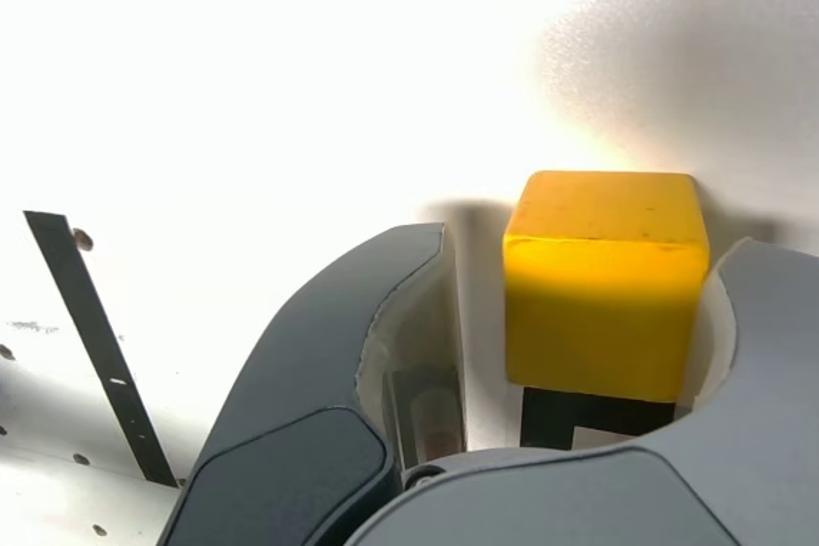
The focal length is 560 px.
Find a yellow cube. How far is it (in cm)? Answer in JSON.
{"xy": [604, 250], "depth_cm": 10.7}
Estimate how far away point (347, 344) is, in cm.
8.6
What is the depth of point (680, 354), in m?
0.114
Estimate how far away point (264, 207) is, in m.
0.178
